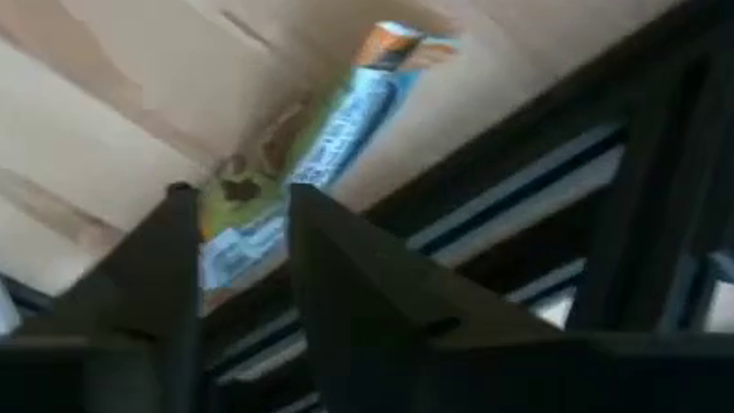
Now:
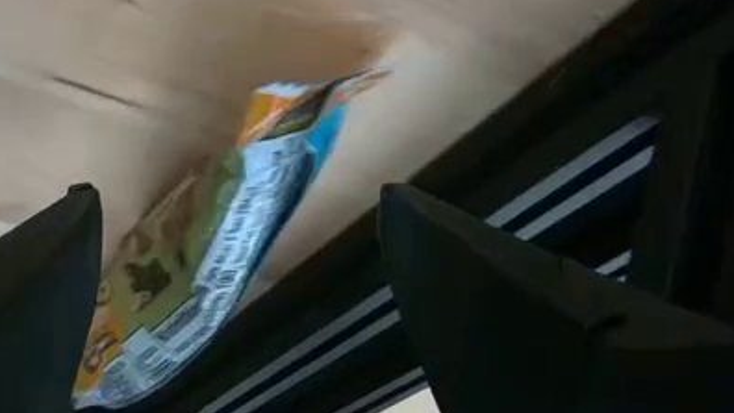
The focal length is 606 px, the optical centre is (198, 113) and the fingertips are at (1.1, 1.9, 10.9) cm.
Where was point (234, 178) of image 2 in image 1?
[344, 88]
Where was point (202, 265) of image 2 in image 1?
[299, 167]
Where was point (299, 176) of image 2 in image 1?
[381, 109]
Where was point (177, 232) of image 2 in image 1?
[281, 143]
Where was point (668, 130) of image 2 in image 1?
[633, 134]
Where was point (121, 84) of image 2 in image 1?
[265, 25]
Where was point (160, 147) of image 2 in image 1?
[274, 82]
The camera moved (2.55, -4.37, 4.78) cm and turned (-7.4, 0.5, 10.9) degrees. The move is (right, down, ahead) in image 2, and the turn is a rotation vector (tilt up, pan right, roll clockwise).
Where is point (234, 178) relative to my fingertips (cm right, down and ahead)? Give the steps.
Same point in image 1: (344, 88)
Lens distortion: small
Corrected for the turn = (344, 88) rotated by (7.4, -0.5, -10.9) degrees = (326, -18)
Disparity in y = -18 − 178 = -196 px
Pixels from centre = -18 − 113 = -131 px
Depth = (focal length × move down − pixels from centre × move ahead) ÷ disparity = (606 × (-4.37) − (-131) × 4.78) ÷ (-196) = (-2648.22 − (-626.18)) ÷ (-196) = -2022.04 ÷ (-196) = 10.3 cm
Right of the camera = (x − centre x) × depth ÷ focal length = (234 − 198) × 10.3 ÷ 606 = 0.6 cm
Down from the camera = (y − centre y) × depth ÷ focal length = (178 − 113) × 10.3 ÷ 606 = 1.1 cm
From the fingertips = (right, down, depth) − fingertips = (0.6, 1.1, 10.3) − (1.1, 1.9, 10.9) = (-0.5, -0.8, -0.6) cm
Between the fingers? yes
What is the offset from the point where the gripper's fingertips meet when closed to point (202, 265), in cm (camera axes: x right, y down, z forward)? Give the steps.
Same point in image 1: (299, 167)
Lens distortion: small
Corrected for the turn = (299, 167) rotated by (7.4, -0.5, -10.9) degrees = (294, 70)
Disparity in y = 70 − 265 = -195 px
Pixels from centre = 70 − 113 = -43 px
Depth = (focal length × move down − pixels from centre × move ahead) ÷ disparity = (606 × (-4.37) − (-43) × 4.78) ÷ (-195) = (-2648.22 − (-205.54)) ÷ (-195) = -2442.68 ÷ (-195) = 12.5 cm
Right of the camera = (x − centre x) × depth ÷ focal length = (202 − 198) × 12.5 ÷ 606 = 0.1 cm
Down from the camera = (y − centre y) × depth ÷ focal length = (265 − 113) × 12.5 ÷ 606 = 3.1 cm
From the fingertips = (right, down, depth) − fingertips = (0.1, 3.1, 12.5) − (1.1, 1.9, 10.9) = (-1.0, 1.2, 1.6) cm
Between the fingers? maybe
